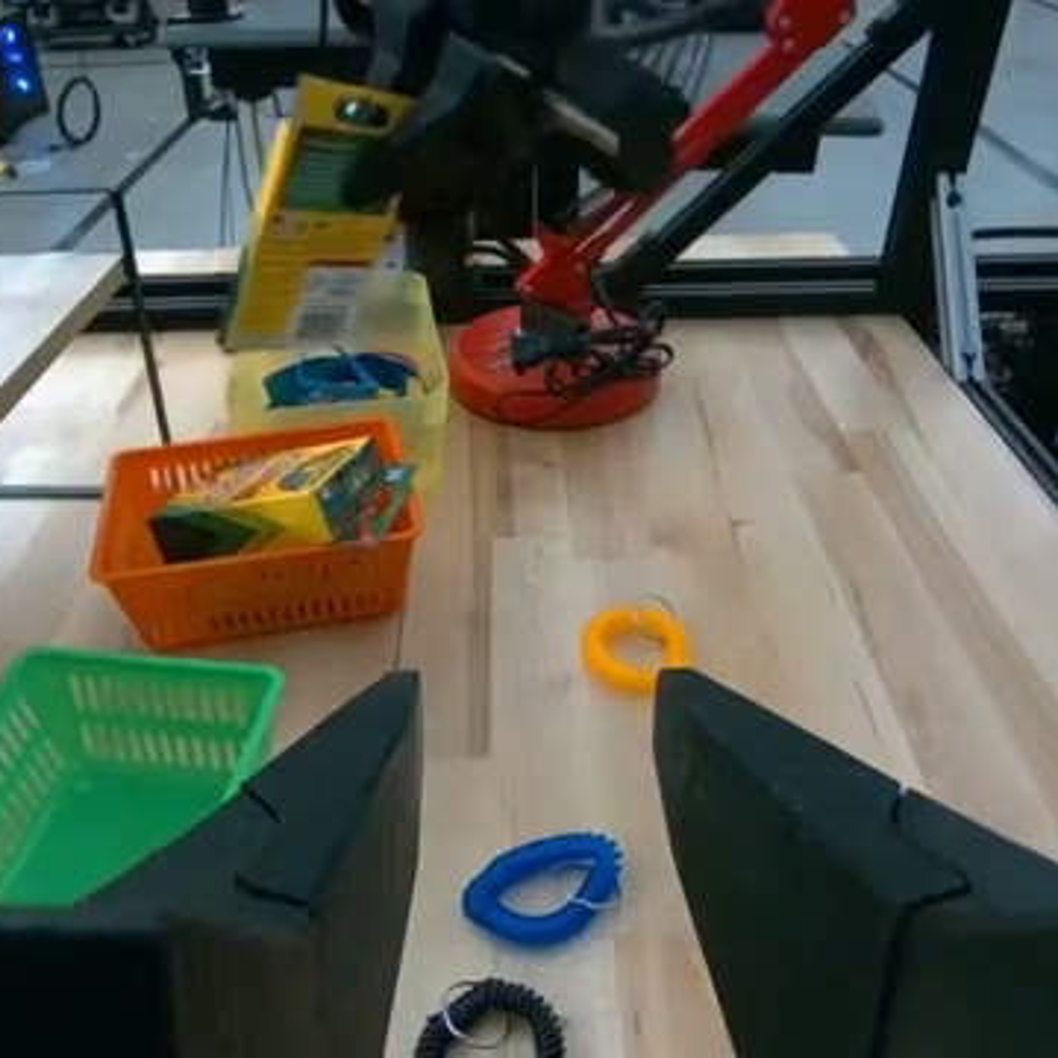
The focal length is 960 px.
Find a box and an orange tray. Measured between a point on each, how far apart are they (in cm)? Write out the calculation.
Box: pixel (283, 501), depth ~ 43.3 cm
Orange tray: pixel (236, 598), depth ~ 44.9 cm
Gap in the image plane ~ 5.2 cm
Depth gap = 44.9 - 43.3 = 1.6 cm
Distance = sqrt(gap in the image plane**2 + depth gap**2) = sqrt(5.2**2 + 1.6**2) = 5.4 cm
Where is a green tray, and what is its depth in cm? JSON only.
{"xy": [107, 747], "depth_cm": 39.9}
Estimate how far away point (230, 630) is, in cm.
46.4
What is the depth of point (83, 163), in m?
4.35
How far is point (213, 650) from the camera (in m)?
0.46
